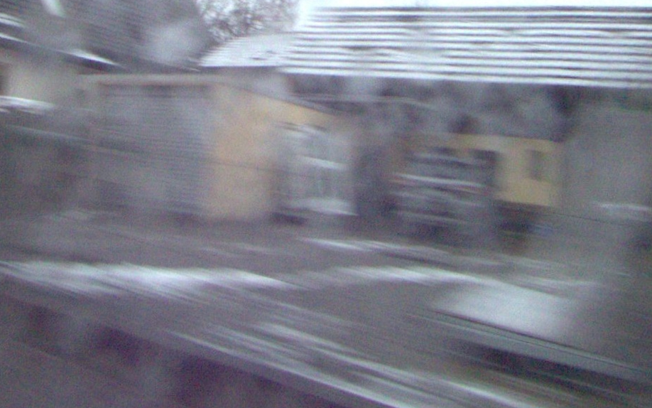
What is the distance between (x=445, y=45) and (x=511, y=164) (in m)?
3.49

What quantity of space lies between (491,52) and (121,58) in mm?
13381

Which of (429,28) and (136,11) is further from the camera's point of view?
(136,11)

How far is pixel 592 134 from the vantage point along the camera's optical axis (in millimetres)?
18708

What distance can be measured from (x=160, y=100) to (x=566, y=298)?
30.4 feet

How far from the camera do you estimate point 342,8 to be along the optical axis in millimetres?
21372

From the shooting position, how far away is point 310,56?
65.1 ft

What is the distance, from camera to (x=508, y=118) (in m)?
19.0

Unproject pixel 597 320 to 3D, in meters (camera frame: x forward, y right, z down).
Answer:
(5.42, 1.95, 0.80)

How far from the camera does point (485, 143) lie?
19223 millimetres

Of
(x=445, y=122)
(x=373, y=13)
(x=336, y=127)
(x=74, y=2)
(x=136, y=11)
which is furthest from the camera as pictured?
(x=136, y=11)

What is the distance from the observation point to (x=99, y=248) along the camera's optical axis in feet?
25.2

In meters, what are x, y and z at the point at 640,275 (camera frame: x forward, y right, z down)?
(4.28, 1.78, 0.38)

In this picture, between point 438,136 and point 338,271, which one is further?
point 438,136

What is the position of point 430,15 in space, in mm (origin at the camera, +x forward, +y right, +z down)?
(20332, 3000, -5254)

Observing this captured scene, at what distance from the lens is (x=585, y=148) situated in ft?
61.9

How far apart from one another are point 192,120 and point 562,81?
31.7 feet

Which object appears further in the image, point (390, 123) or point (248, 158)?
point (390, 123)

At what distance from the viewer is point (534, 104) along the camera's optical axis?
1880cm

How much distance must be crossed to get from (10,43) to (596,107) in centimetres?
1548

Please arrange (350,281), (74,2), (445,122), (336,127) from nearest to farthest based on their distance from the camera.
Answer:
(350,281), (336,127), (445,122), (74,2)

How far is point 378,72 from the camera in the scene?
1874 cm

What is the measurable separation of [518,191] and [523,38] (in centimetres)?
388
